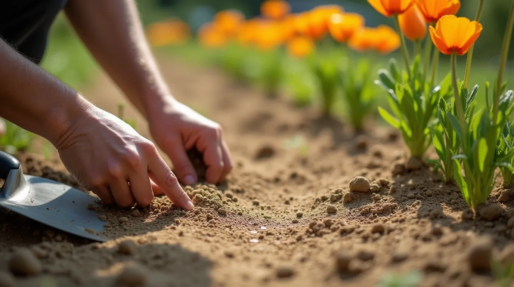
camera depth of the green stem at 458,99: 571 mm
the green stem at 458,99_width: 4 mm
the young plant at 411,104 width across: 86 mm
